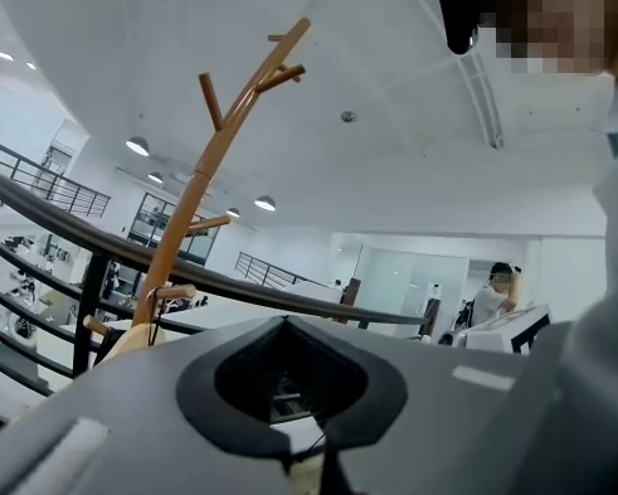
* **the point at (453, 222) vs the point at (336, 237) closest:** the point at (453, 222)
* **depth of the point at (280, 158):** 4.03m
* **distance camera to the point at (205, 71):** 1.97m
* **the point at (179, 222) depth from viewpoint:** 0.24m
* **the point at (232, 88) depth value:** 2.38m
* **3D distance between the point at (414, 213) and the point at (336, 237):** 2.17m
* **measured distance the point at (280, 158) to the point at (179, 222):** 4.33m
